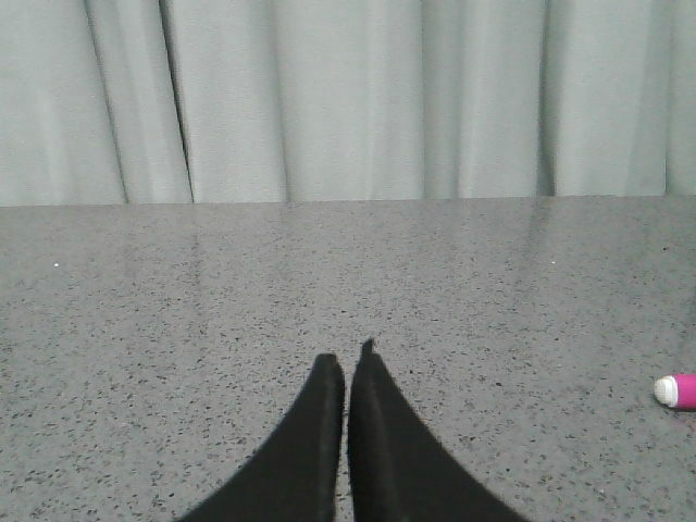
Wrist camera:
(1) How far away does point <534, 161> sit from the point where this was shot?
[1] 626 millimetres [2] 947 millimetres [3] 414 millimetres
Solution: [1]
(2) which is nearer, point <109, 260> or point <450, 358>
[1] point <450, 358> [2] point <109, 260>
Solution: [1]
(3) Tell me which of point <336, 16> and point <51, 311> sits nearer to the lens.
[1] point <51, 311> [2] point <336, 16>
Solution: [1]
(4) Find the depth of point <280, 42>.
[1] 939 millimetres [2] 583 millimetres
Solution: [2]
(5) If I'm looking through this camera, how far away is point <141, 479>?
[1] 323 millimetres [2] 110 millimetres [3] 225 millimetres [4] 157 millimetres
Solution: [3]
